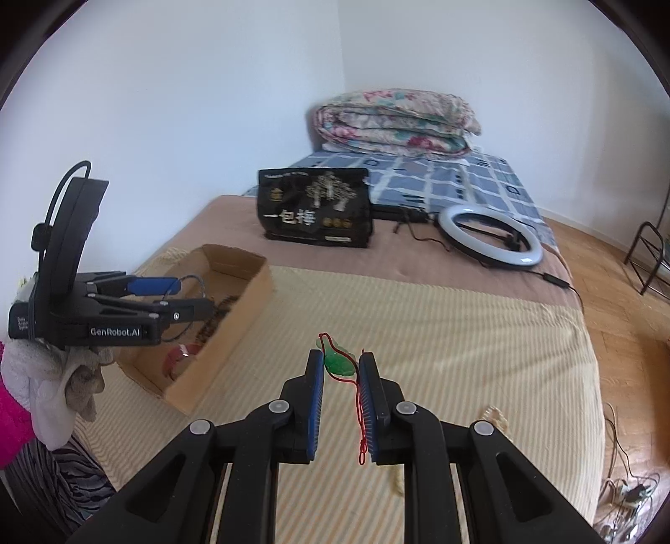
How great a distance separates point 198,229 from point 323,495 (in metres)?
0.654

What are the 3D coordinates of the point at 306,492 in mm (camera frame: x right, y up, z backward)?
(-30, -203, -199)

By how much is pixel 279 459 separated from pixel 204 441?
0.022 metres

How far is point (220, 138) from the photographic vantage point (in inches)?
25.71

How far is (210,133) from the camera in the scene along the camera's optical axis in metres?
0.610

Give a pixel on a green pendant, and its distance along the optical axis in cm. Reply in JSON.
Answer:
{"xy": [337, 363], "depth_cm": 12.6}

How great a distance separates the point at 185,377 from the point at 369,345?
23.1 cm

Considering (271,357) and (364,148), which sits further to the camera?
(364,148)

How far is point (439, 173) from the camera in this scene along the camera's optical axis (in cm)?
85.3

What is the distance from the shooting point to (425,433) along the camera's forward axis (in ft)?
0.198

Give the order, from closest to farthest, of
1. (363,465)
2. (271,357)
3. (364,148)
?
(363,465), (271,357), (364,148)

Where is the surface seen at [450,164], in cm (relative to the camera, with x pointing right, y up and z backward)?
(49.6, 54.8, -94.7)

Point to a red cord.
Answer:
(359, 418)

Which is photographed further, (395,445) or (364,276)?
(364,276)

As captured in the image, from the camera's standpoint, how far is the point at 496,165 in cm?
101.1

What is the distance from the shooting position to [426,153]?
97.8 cm

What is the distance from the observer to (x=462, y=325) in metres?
0.333

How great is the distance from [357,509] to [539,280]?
489 mm

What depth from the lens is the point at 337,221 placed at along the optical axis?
0.469m
